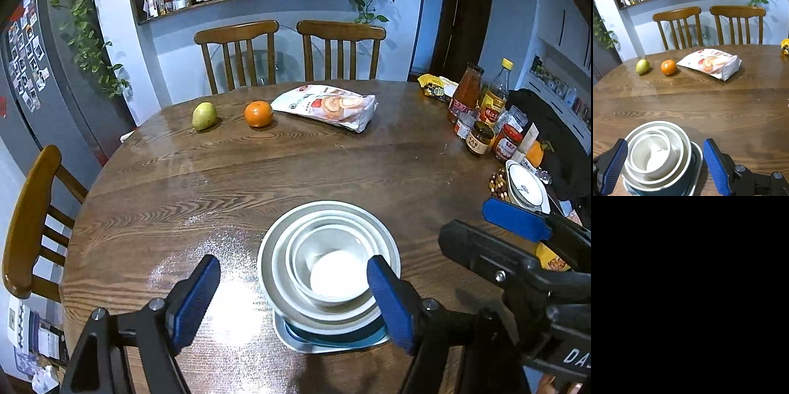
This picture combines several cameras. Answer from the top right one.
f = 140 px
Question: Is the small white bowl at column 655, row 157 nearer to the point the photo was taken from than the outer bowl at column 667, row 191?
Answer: No

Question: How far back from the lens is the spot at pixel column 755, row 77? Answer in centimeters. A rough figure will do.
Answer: Around 43 cm

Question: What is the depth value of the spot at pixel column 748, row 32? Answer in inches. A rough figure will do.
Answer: Around 37 in

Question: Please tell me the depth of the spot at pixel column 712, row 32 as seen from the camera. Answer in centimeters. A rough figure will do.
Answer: Around 132 cm

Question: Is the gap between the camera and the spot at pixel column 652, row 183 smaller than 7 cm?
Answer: No

